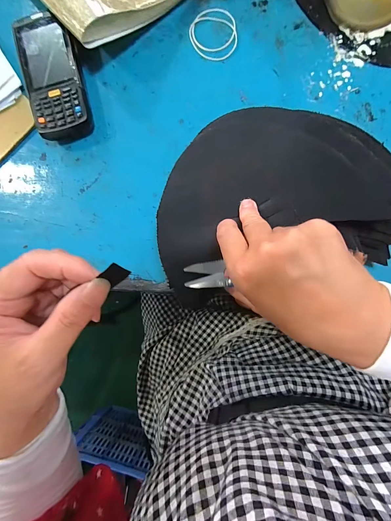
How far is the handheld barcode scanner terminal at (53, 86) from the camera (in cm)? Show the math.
Endpoints: (35, 14), (69, 143)
Physical span ≈ 16.4 cm
Span in the image = √((69 - 35)² + (143 - 14)²) = 133 px
Focal length ≈ 260 px
Depth = focal length × physical span / span in the image = 260 × 16.4 / 133 = 32.1 cm
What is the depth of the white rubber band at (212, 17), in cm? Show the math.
Endpoints: (213, 7), (213, 61)
Physical span ≈ 6.5 cm
Span in the image = 61 - 7 = 54 px
Depth = focal length × physical span / span in the image = 260 × 6.5 / 54 = 31.3 cm
